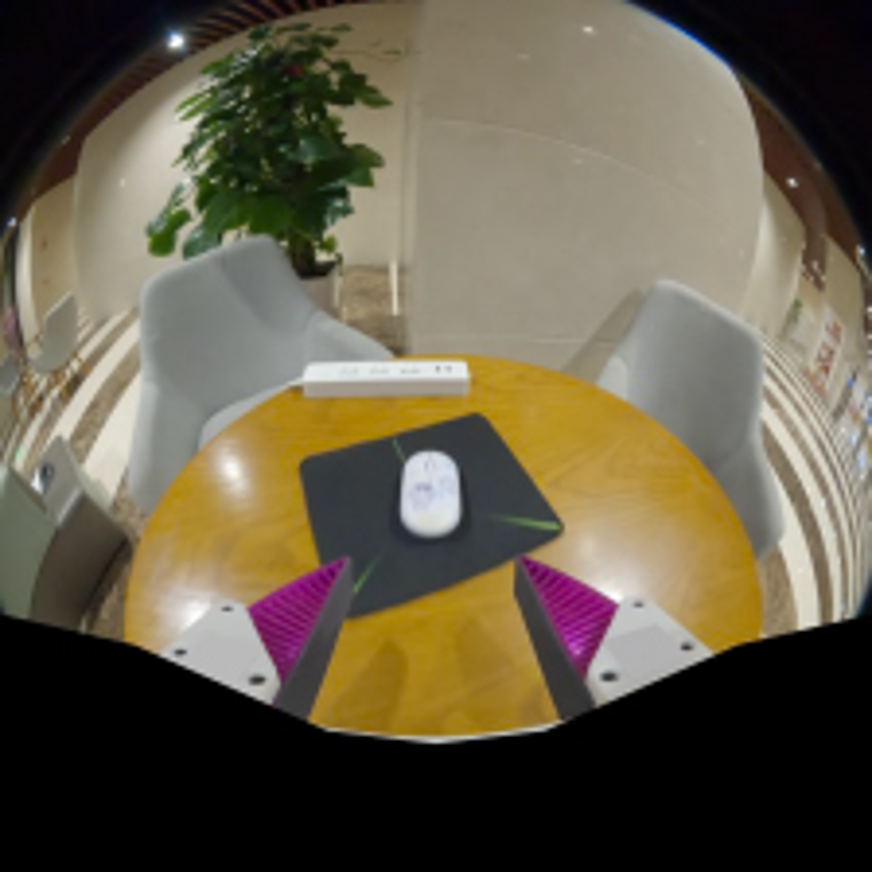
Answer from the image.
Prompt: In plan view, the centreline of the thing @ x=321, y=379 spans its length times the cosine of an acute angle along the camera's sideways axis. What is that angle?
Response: 3 degrees.

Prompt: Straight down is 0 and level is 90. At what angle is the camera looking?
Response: 44 degrees.

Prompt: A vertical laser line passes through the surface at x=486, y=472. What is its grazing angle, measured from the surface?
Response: 89 degrees.

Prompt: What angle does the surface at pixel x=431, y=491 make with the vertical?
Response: 87 degrees.

